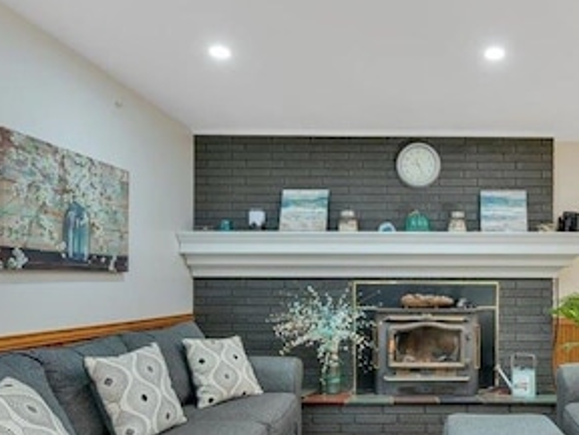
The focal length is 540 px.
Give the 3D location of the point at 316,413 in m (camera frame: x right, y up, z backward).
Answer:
(0.20, -1.42, -3.84)

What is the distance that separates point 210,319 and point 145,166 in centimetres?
133

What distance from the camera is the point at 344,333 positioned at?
13.7ft

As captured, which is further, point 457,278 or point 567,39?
point 457,278

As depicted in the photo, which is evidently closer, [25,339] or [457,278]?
[25,339]

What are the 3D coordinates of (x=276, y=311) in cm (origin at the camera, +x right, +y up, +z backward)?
(-8, -78, -451)

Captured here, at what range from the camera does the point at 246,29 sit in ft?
9.44

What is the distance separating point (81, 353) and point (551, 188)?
3491mm

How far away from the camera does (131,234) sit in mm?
3816

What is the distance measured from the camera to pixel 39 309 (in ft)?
9.81

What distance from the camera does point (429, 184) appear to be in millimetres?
4339

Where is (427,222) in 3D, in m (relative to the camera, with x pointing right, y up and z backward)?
(1.10, -0.04, -4.21)

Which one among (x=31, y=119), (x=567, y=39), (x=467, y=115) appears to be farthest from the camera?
(x=467, y=115)

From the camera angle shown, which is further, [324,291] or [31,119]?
[324,291]

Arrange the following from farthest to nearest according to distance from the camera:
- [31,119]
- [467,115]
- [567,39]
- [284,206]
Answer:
1. [284,206]
2. [467,115]
3. [31,119]
4. [567,39]

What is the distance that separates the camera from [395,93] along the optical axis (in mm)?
3545

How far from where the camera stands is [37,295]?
2987 millimetres

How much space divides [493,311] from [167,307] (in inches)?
98.1

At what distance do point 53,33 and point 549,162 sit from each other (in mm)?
3379

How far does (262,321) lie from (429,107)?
2.15 meters

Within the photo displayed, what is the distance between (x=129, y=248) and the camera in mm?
3779

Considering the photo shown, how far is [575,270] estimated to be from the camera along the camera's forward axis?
4.13 m

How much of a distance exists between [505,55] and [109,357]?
2.51m
